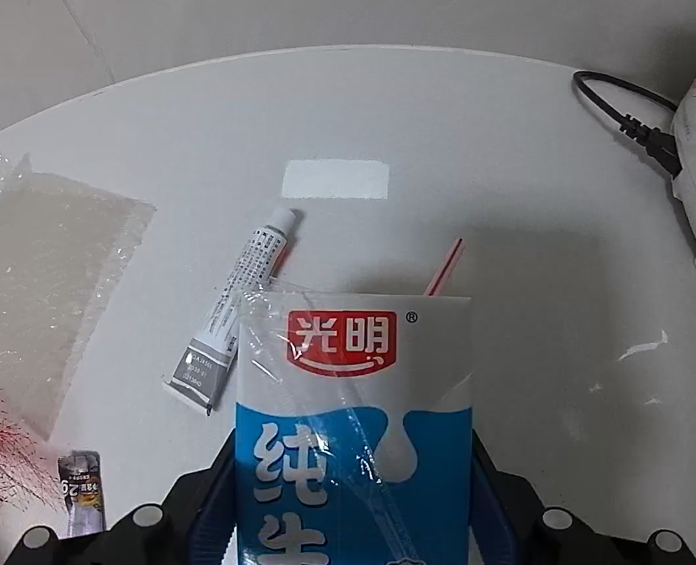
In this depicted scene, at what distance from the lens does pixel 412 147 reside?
0.236m

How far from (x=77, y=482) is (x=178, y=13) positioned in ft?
1.098

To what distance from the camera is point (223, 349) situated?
190mm

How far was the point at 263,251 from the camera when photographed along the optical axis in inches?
8.26

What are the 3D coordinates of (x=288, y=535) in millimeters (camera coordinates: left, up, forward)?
(16, -64, 88)

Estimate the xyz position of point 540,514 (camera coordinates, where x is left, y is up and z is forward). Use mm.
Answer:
(-41, -48, 68)

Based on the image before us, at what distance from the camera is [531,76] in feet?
0.853

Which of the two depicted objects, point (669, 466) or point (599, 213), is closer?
point (669, 466)

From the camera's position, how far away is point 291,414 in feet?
0.325

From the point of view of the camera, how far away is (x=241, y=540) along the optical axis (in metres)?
0.087

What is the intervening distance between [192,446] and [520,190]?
226 millimetres

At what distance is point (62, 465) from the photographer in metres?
0.170

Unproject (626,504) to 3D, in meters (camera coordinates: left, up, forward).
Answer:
(-0.137, -0.103, 0.142)

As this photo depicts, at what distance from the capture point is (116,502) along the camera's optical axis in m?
0.167

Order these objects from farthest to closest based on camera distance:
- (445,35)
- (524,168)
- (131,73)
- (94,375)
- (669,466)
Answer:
(131,73) → (445,35) → (524,168) → (94,375) → (669,466)

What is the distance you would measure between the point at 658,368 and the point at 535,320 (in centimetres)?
7.9

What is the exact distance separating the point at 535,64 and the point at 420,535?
12.89 inches

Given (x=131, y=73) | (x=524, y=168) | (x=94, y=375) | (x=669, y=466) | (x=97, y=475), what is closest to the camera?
(x=669, y=466)

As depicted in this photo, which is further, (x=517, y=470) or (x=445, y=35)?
(x=445, y=35)

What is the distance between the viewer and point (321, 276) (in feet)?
0.676

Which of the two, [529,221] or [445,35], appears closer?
[529,221]

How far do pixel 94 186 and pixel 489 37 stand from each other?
316 mm

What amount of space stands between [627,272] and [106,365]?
0.301 metres
